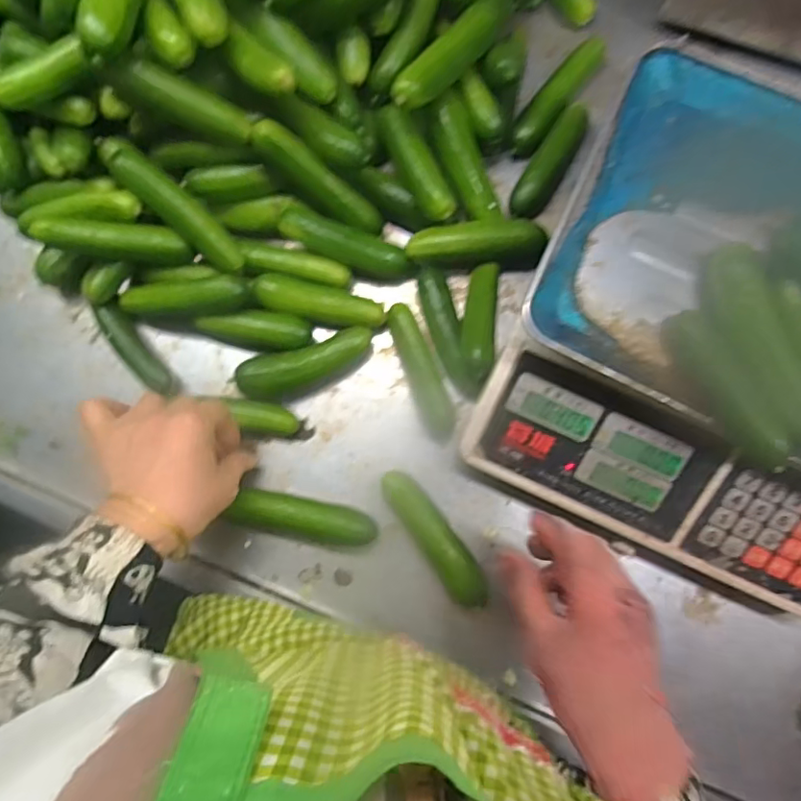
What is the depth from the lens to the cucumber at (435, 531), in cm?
47.3
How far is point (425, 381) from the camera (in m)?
0.483
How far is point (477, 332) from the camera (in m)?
0.462
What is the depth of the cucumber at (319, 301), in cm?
48.8
